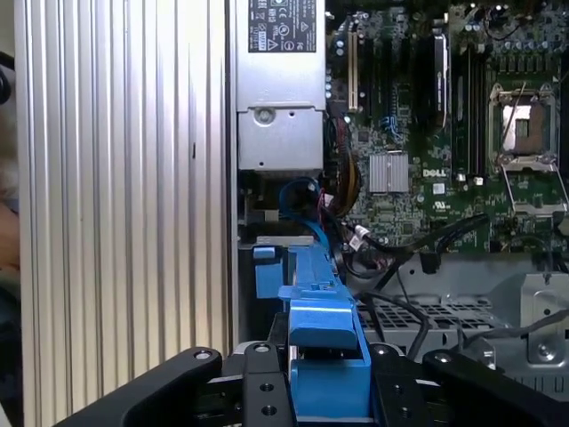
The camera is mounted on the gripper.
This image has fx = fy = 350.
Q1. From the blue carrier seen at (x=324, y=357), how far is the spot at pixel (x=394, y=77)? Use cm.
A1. I'd say 36.9 centimeters.

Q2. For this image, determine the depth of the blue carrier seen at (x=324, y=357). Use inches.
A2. It's 4.2 inches away.

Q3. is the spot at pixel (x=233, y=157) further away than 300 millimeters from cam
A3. No.

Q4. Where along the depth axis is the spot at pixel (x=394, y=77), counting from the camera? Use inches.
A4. I'd estimate 15.6 inches.

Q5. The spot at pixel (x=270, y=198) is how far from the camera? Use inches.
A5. I'd say 13.6 inches.

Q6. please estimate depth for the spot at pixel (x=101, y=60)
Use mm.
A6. It's 420 millimeters away.

